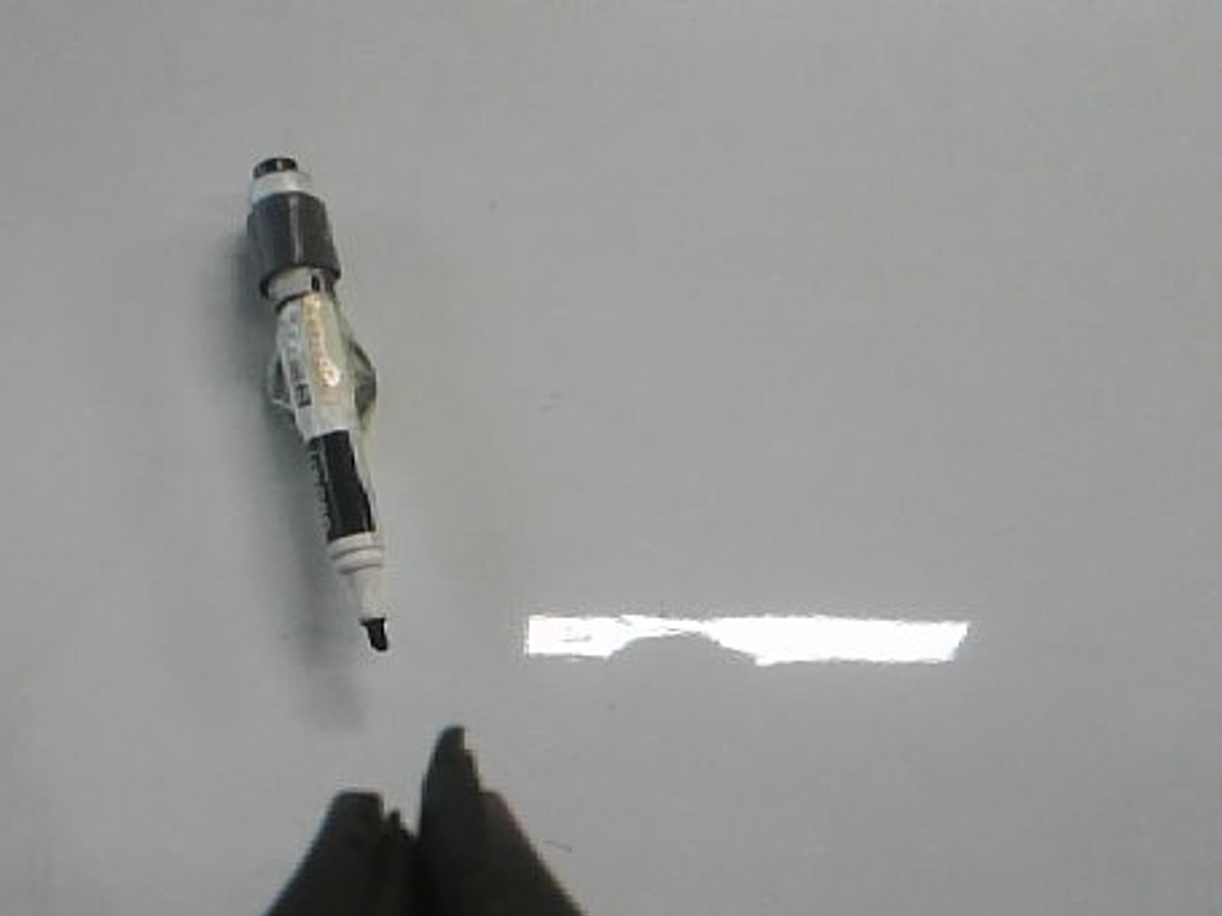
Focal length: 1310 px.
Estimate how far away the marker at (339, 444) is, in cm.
36.4
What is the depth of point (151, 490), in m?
0.38
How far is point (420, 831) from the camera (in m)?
0.12
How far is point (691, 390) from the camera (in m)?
0.38
